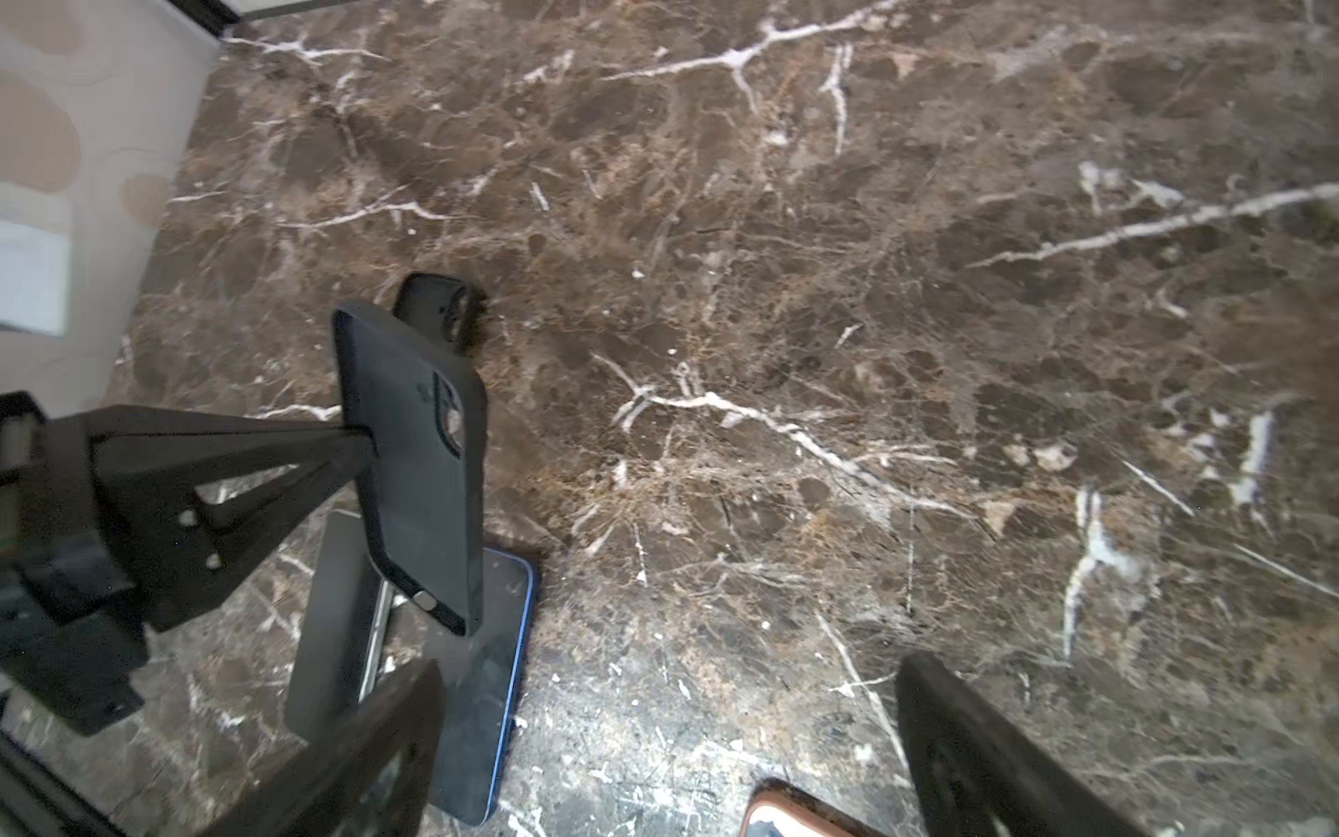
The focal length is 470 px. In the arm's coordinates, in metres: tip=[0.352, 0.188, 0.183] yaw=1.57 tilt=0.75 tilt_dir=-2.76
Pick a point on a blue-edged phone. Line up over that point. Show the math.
Blue-edged phone: pixel (476, 660)
Where the gripper would land: (768, 582)
Gap right in the image ≈ -0.178 m
Gap up in the image ≈ -0.048 m
Image right, in the arm's axes = (cos(yaw), sin(yaw)) = (cos(1.57), sin(1.57)) = (0.001, 1.000)
Image up, in the arm's axes = (-sin(yaw), cos(yaw)) = (-1.000, 0.001)
Move = gap right × image right + gap up × image up = -0.178 × (0.001, 1.000) + (-0.048) × (-1.000, 0.001) = (0.048, -0.178) m
Goal = tip + move = (0.352, 0.188) + (0.048, -0.178) = (0.400, 0.010) m
Length of the move = √(0.048² + (-0.178)²) = 0.184 m
Already lined up (within 0.02 m)? 0.184 ≥ 0.02, so no
